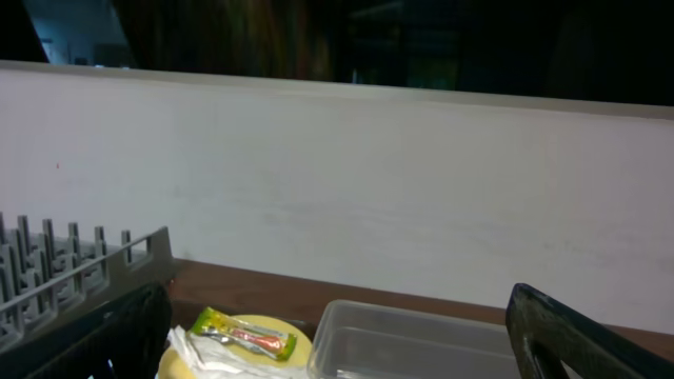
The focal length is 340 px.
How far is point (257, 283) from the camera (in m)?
0.64
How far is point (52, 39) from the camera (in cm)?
71.5
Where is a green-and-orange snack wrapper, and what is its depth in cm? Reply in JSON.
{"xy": [265, 341], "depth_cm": 45.9}
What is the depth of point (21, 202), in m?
0.74
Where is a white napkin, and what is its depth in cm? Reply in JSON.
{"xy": [214, 363], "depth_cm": 40.5}
